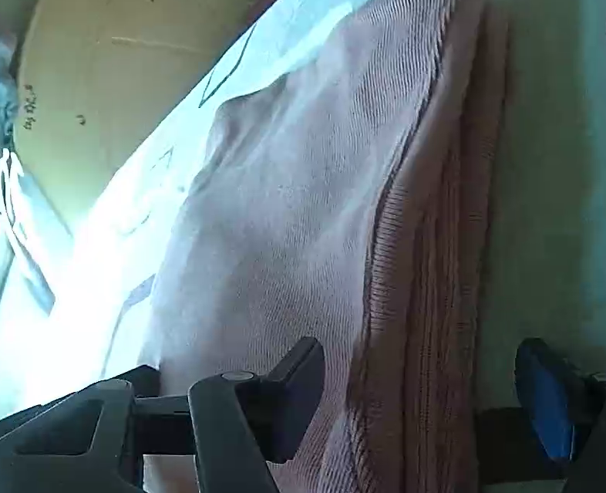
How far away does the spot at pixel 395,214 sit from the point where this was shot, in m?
0.166 m.
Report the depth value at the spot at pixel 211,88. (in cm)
It's 56.5 cm away.
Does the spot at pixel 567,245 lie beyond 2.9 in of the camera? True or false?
true
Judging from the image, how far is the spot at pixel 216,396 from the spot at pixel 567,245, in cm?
The distance is about 10.3 cm.
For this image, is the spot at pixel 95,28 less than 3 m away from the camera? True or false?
true
